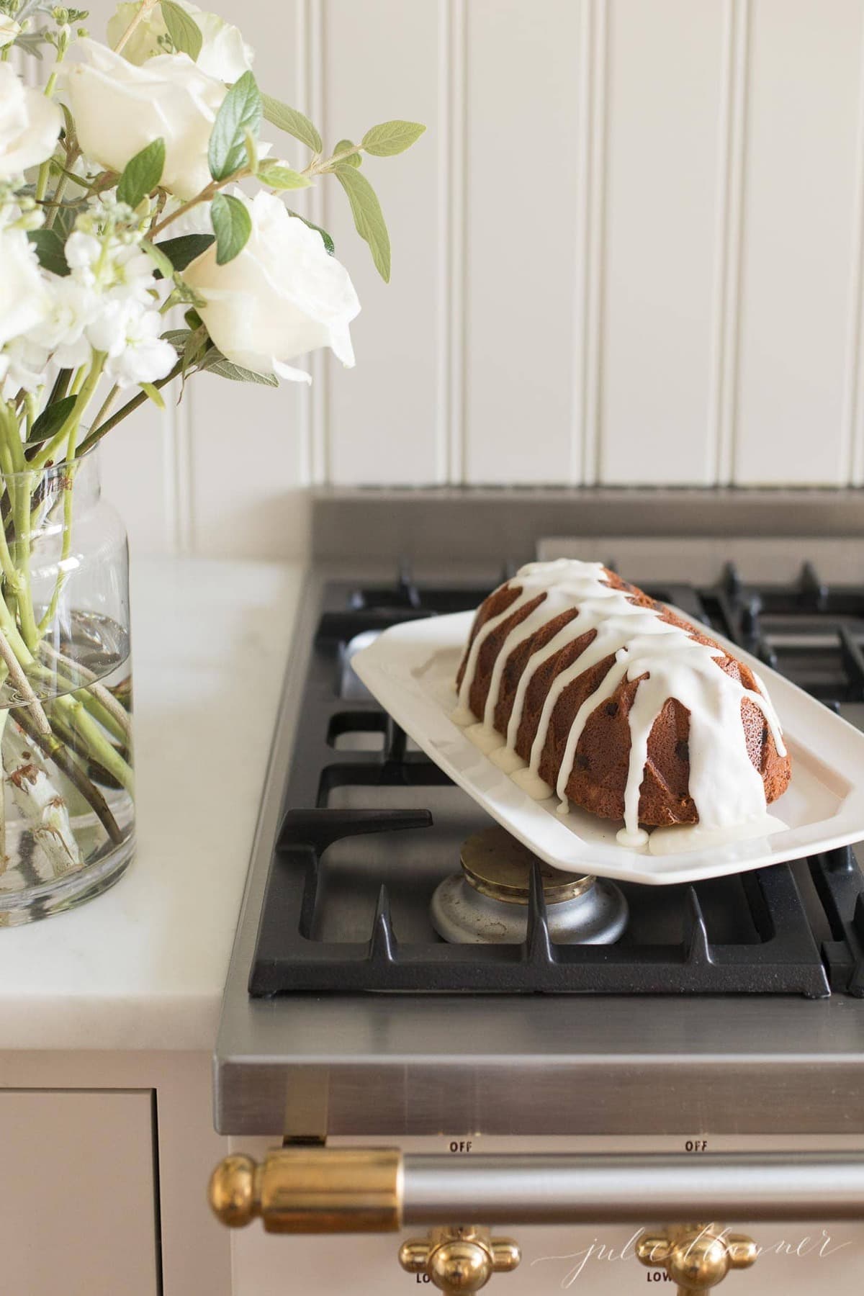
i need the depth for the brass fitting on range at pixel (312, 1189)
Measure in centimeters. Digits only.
93.4
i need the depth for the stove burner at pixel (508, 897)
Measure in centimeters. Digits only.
109.9
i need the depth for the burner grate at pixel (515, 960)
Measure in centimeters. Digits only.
103.3
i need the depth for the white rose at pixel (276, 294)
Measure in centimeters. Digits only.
95.7
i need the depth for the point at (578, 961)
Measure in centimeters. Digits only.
103.2
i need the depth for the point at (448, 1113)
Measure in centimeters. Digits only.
98.9
